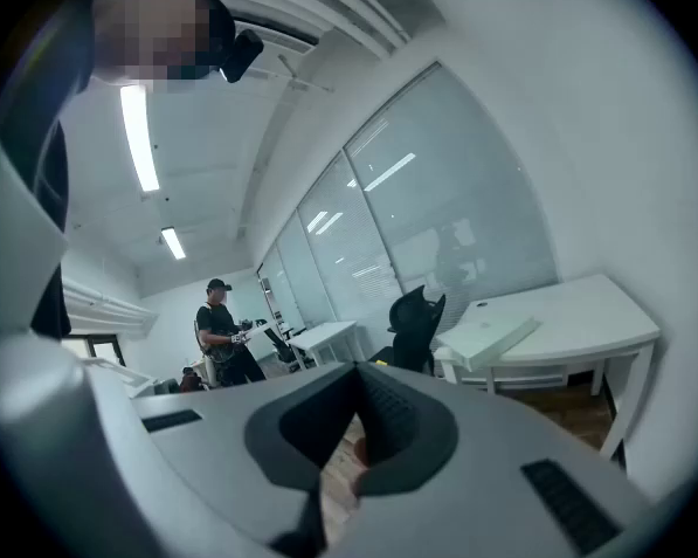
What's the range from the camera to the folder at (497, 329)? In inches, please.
19.4 in or so.
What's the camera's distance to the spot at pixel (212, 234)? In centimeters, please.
I'd say 370.6 cm.
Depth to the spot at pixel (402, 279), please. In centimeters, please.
The camera is 135.9 cm from the spot at pixel (402, 279).
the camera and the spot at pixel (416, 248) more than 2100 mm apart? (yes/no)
No
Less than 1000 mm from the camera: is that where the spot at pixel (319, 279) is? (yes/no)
No
